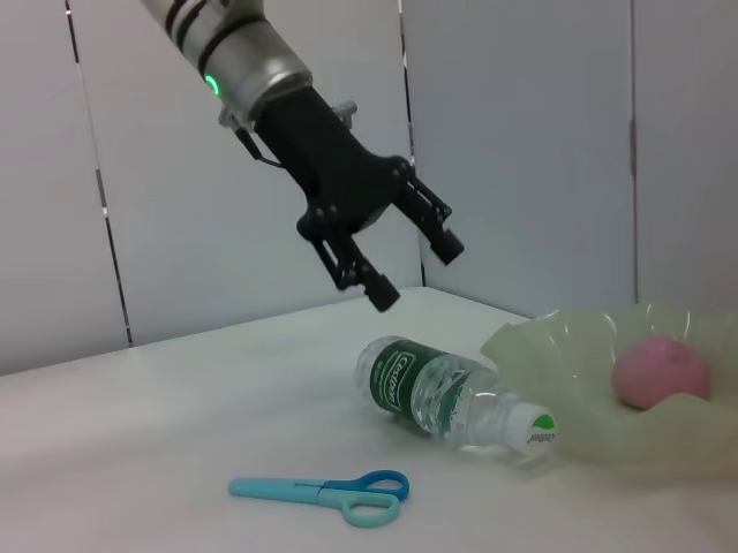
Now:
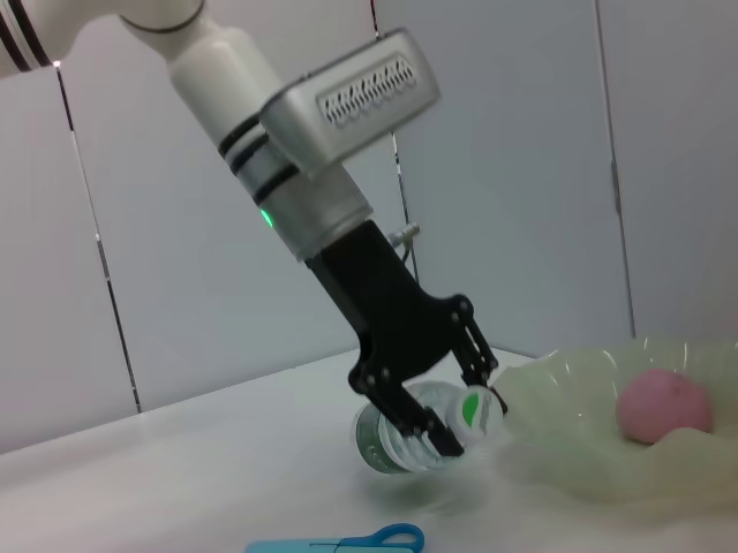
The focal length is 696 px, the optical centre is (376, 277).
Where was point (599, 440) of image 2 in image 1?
[592, 403]
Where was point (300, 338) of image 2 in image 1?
[297, 284]
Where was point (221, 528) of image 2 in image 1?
[206, 463]
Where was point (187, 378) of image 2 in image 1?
[181, 316]
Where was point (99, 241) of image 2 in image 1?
[98, 170]
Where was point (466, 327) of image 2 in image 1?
moved
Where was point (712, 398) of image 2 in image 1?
[711, 368]
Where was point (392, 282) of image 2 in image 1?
moved
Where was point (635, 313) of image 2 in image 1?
[640, 279]
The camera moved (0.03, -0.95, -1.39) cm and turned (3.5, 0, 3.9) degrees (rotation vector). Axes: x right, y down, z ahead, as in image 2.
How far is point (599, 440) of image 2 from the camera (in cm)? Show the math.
In image 1: (592, 403)
Lens distortion: small
With the camera's turn undone = (592, 403) rotated by (-3.5, 0, -3.9) degrees = (604, 432)
Parallax in y = 432 − 440 = -8 px, too small to triangulate
Depth by eye ≈ 55.3 cm
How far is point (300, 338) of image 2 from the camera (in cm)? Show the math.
In image 1: (297, 284)
Lens distortion: small
With the camera's turn undone = (297, 284) rotated by (-3.5, 0, -3.9) degrees = (299, 332)
Parallax in y = 332 − 338 = -6 px, too small to triangulate
Depth by eye ≈ 94.1 cm
